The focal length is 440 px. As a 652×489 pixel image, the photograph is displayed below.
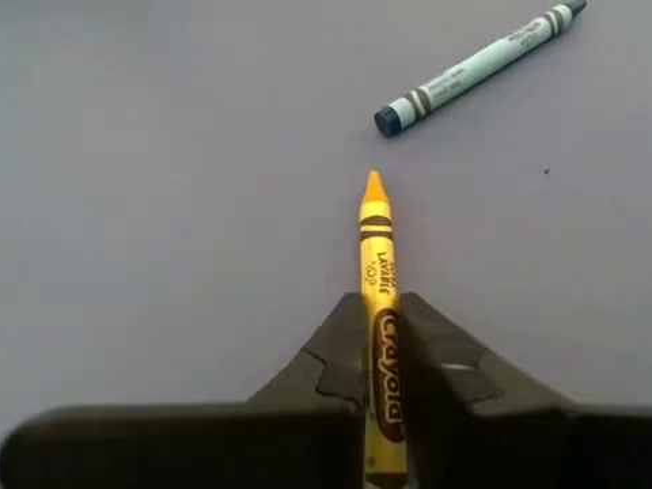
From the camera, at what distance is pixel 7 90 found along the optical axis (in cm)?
15.6

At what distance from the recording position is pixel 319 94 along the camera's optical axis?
136mm

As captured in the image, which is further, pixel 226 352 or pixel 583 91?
pixel 583 91

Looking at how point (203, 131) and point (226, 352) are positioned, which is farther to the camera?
point (203, 131)

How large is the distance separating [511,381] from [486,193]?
61 millimetres

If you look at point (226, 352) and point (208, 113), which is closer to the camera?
point (226, 352)

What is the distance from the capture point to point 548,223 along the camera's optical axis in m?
0.11

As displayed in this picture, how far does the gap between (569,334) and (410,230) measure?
0.139 ft

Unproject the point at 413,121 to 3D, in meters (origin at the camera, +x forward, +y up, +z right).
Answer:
(0.125, 0.035, 0.025)

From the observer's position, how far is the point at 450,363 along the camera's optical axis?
0.226 feet

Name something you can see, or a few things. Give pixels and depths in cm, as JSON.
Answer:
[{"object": "yellow crayon", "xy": [379, 292], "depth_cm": 9.6}, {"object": "blue crayon", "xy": [480, 68], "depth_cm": 12.8}]

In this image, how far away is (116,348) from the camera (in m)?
0.10

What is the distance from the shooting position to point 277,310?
10.1 centimetres

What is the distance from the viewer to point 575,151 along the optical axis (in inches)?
4.52

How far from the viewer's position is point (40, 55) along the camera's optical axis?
0.534ft

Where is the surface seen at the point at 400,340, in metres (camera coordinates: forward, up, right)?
(0.095, -0.020, 0.016)

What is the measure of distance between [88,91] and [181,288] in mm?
86

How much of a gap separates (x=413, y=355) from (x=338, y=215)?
0.04 metres
